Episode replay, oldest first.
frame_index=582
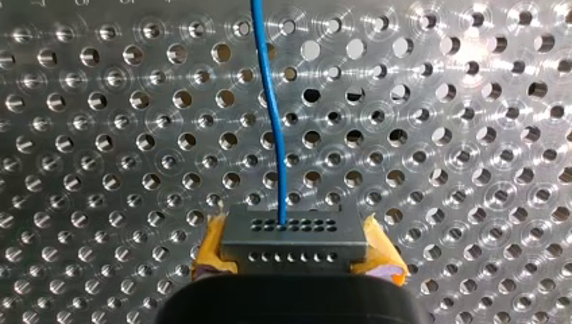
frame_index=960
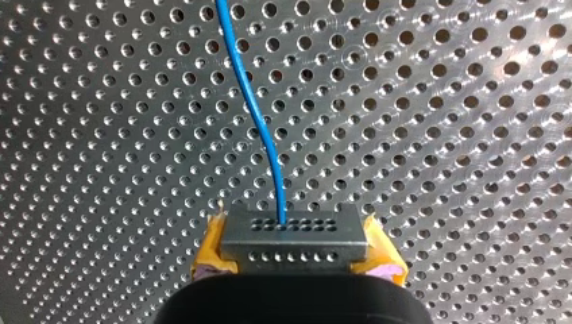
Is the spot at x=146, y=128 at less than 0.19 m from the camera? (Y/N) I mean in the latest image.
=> N
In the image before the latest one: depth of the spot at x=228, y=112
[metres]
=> 0.191 m
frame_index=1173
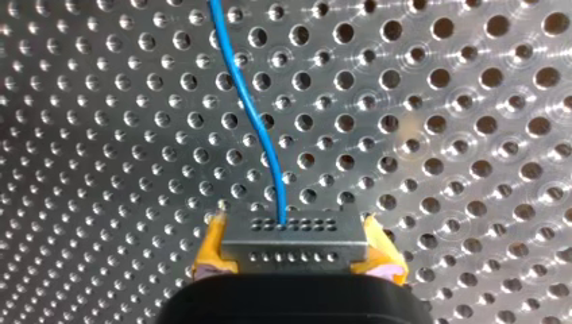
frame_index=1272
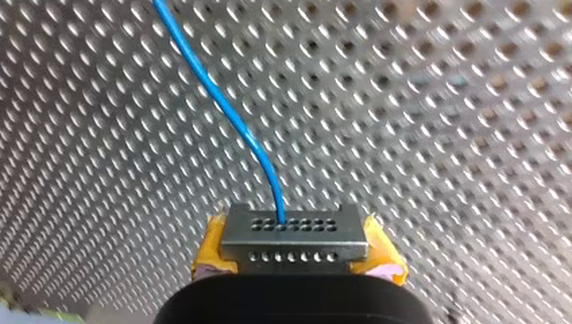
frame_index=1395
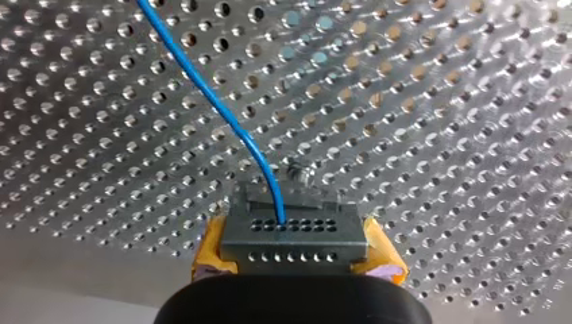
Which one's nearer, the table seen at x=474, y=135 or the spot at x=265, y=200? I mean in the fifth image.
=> the spot at x=265, y=200
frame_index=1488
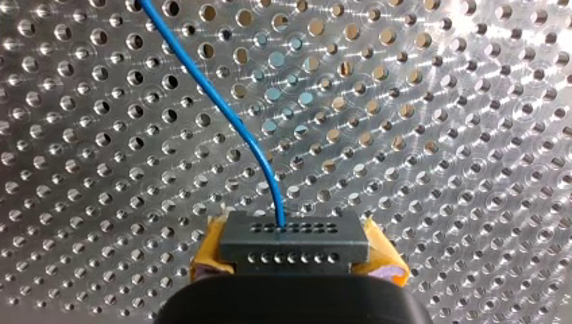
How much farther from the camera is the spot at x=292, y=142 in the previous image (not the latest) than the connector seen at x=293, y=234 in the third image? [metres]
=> 0.159 m
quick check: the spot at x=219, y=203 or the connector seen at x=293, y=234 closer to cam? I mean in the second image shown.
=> the connector seen at x=293, y=234
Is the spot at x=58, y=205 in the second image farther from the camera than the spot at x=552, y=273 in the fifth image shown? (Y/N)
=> Y
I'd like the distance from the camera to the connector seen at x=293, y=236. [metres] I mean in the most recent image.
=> 0.115 m
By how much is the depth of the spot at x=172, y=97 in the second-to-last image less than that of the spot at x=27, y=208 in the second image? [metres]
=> 0.092 m
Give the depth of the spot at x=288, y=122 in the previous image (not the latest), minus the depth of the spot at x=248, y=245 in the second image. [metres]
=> 0.155 m
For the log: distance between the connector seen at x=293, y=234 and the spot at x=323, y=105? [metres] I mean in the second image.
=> 0.165 m
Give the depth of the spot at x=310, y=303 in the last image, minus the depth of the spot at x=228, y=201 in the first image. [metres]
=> -0.123 m
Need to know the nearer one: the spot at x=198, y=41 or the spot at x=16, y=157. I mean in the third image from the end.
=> the spot at x=198, y=41
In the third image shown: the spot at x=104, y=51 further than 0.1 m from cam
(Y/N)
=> Y
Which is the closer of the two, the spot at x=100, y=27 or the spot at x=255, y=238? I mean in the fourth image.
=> the spot at x=255, y=238
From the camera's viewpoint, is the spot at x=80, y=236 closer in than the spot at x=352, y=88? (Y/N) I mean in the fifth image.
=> N
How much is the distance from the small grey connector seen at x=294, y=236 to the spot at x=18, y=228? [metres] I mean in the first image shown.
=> 0.175 m
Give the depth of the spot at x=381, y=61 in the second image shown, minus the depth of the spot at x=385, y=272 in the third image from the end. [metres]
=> 0.134 m
